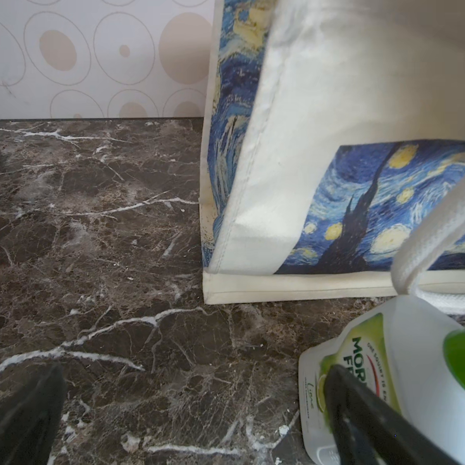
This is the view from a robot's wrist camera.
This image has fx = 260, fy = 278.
how much further forward from the fingertips to the white green-capped bottle located at (408, 334)
(in centimetres) No need to be exact. Answer in JSON. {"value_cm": 4}
What direction, left or right, puts the gripper in line with the white green-capped bottle located at (408, 334)? Answer in JSON. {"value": "right"}
